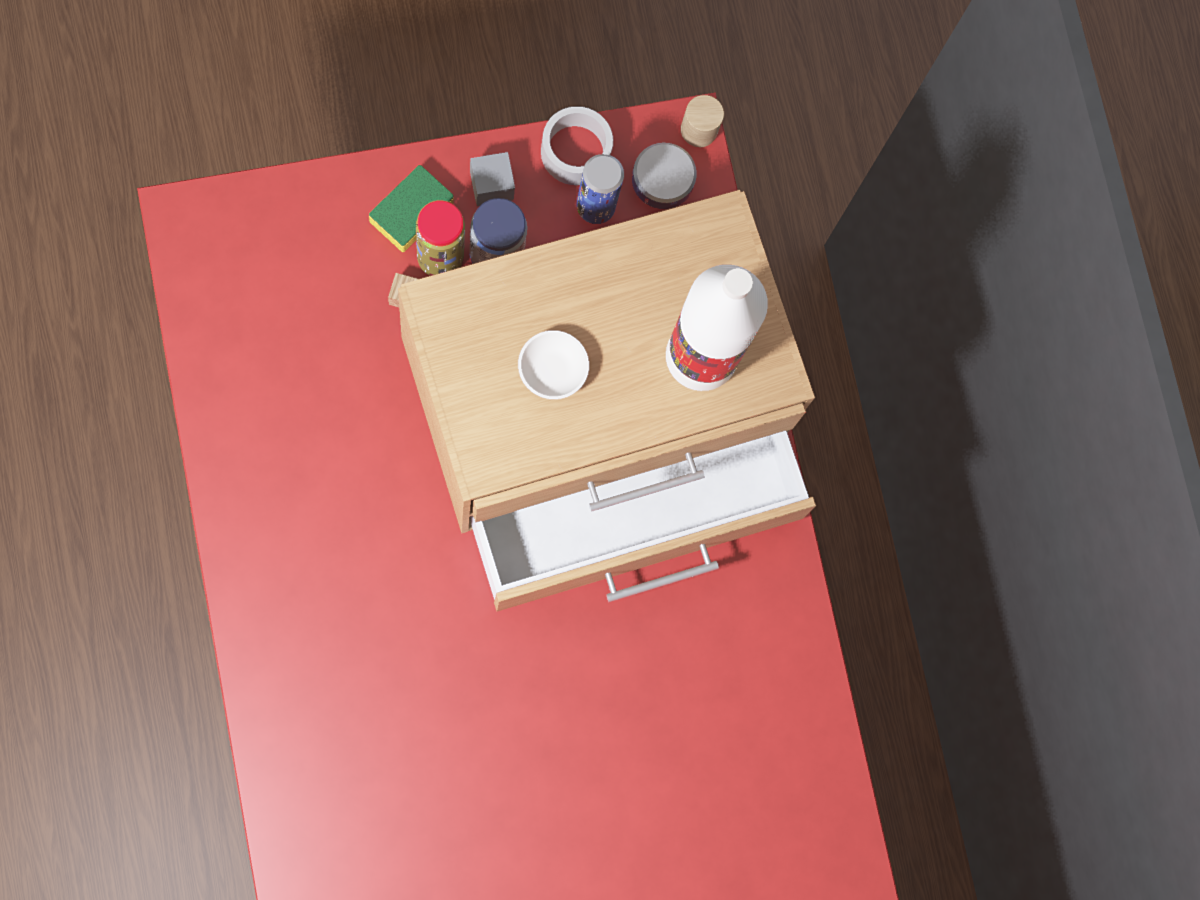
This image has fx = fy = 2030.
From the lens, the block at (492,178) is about 2.7 meters away.
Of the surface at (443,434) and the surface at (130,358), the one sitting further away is the surface at (130,358).
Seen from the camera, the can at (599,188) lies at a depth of 2.6 meters.
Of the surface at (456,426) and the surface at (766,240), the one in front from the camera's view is the surface at (456,426).
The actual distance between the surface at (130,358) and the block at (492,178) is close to 1.1 meters.
